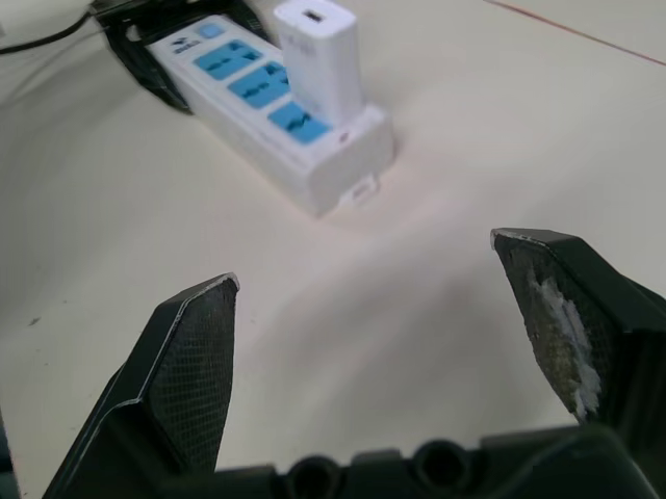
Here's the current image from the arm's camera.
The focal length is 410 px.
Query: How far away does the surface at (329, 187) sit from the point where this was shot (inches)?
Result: 7.7 in.
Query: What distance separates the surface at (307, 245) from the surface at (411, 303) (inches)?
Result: The distance is about 2.2 in.
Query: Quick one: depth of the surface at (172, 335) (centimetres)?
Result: Around 7.0 cm.
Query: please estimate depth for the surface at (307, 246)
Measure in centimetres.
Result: It's 19.4 cm away.
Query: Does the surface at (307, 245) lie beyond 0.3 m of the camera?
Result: no
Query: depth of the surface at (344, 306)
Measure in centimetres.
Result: Looks like 17.3 cm.
